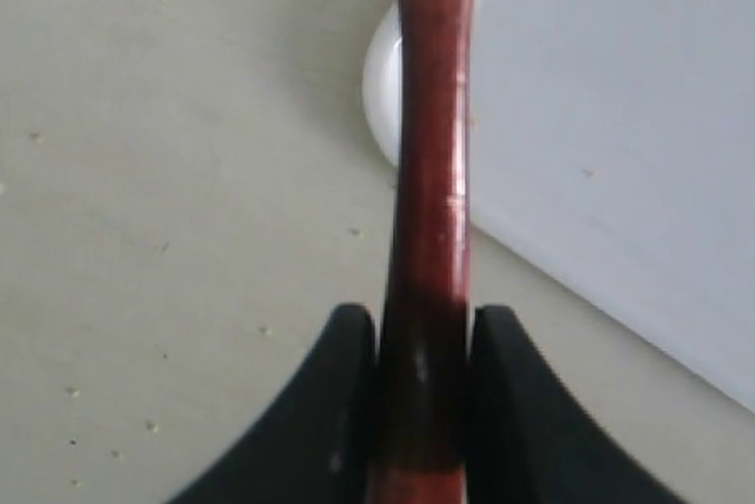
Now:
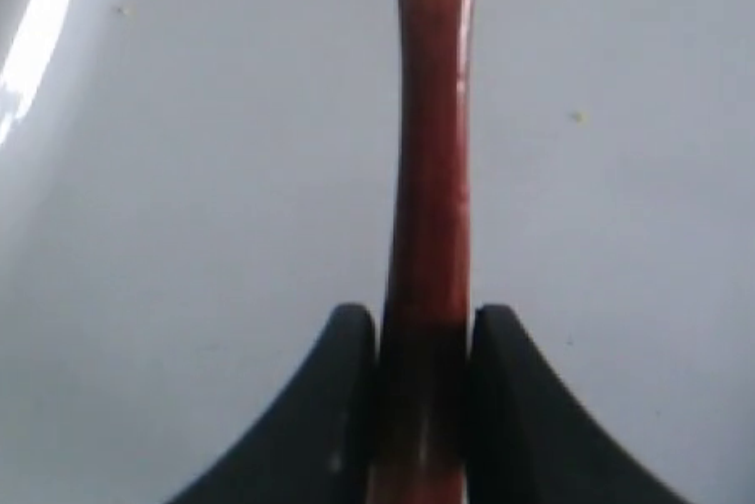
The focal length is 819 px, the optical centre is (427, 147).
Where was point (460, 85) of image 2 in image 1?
moved
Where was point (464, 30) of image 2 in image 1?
moved
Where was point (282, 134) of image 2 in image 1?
out of view
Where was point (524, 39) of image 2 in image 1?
out of view
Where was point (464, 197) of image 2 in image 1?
moved
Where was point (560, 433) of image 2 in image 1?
on the gripper
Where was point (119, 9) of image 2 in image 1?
out of view
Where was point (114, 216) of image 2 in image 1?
out of view
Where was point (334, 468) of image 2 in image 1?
on the gripper
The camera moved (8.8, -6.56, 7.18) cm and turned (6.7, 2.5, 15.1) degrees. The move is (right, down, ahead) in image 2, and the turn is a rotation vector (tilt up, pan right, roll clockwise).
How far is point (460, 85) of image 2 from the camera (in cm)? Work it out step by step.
In image 1: it moved, so can't triangulate
Estimated depth ~ 10.0 cm
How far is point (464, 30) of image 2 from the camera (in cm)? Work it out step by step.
In image 1: it moved, so can't triangulate
Estimated depth ~ 9.9 cm
